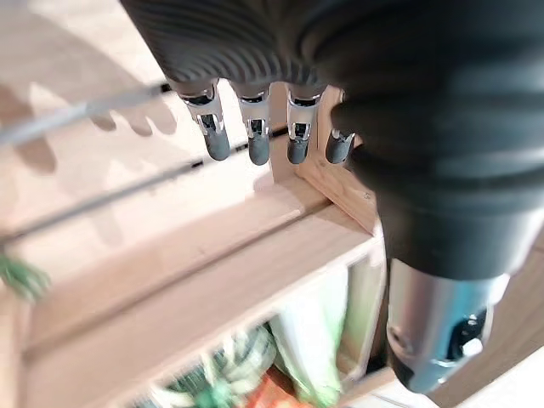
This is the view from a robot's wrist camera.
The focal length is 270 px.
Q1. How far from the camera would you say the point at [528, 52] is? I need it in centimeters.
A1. 3.6 cm.

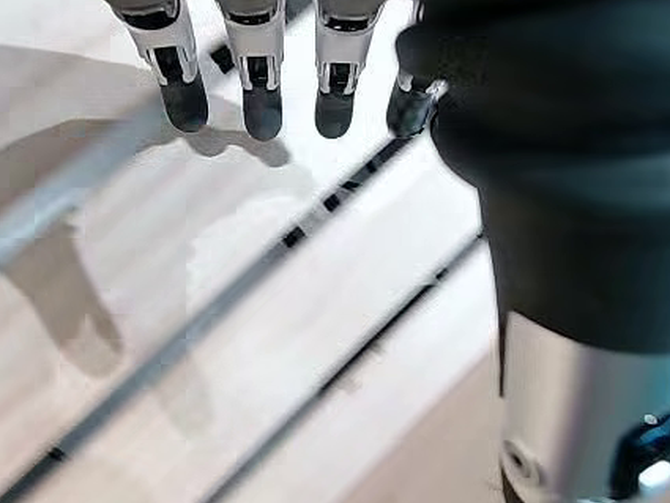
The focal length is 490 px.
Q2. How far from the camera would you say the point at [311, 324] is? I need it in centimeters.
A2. 22.9 cm.

